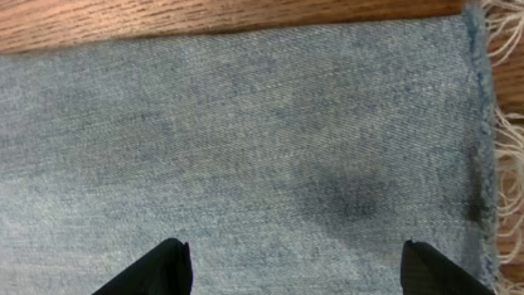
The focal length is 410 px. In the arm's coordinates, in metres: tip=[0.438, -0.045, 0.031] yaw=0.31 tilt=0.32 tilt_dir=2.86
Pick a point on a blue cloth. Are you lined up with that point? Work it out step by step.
Blue cloth: at (284, 146)
Where the gripper would land: (324, 198)
Error right in the image ≈ -0.013 m
Error up in the image ≈ 0.015 m
Image right, in the arm's axes = (cos(yaw), sin(yaw)) = (cos(0.31), sin(0.31)) = (0.952, 0.305)
Image up, in the arm's axes = (-sin(yaw), cos(yaw)) = (-0.305, 0.952)
Move = error right × image right + error up × image up = -0.013 × (0.952, 0.305) + 0.015 × (-0.305, 0.952) = (-0.017, 0.010) m
Target = tip + move = (0.438, -0.045) + (-0.017, 0.010) = (0.421, -0.035) m
Length of the move = √((-0.017)² + 0.010²) = 0.01972 m
Lined up (within 0.02 m)? 0.01972 < 0.02, so yes
